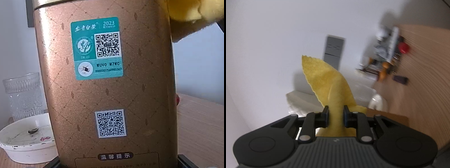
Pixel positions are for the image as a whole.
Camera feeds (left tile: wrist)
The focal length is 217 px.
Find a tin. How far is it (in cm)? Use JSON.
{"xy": [109, 74], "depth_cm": 9.8}
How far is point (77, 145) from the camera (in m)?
0.11
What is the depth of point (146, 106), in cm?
10.1
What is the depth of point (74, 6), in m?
0.09
